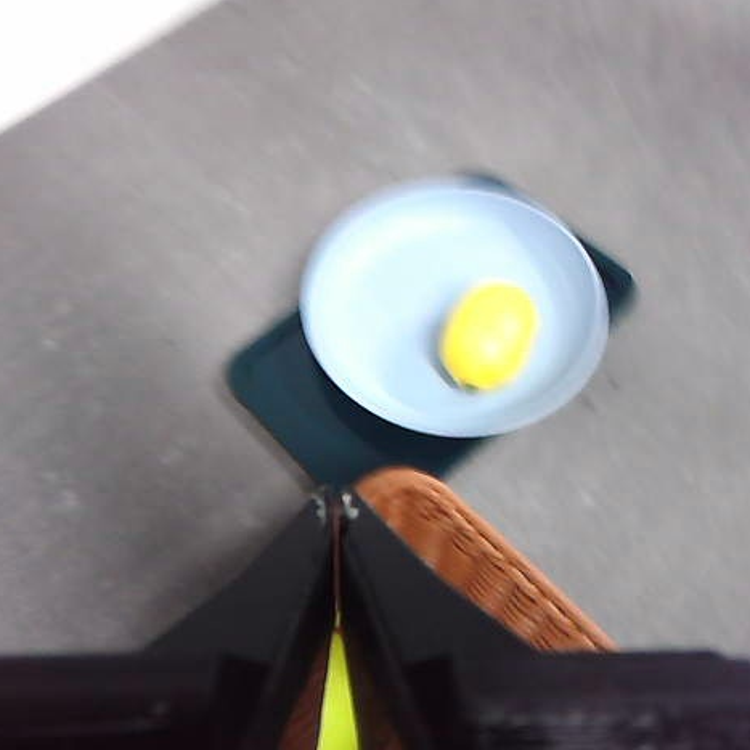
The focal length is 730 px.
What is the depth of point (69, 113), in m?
0.670
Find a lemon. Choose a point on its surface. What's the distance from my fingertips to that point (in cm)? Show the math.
Where the fingertips would meet: pixel (336, 513), depth ≈ 13.3 cm
Lemon: pixel (490, 328), depth ≈ 46.0 cm
Ahead = object depth - fingertip depth = 46.0 - 13.3 = 32.7 cm
Right of the fingertips ≈ 9.7 cm
Down from the fingertips ≈ -5.1 cm
Distance = sqrt(ahead^2 + right^2 + down^2) = sqrt(32.7^2 + 9.7^2 + (-5.1)^2) = 34.5 cm
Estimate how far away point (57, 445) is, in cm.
50.3
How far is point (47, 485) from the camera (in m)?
0.488
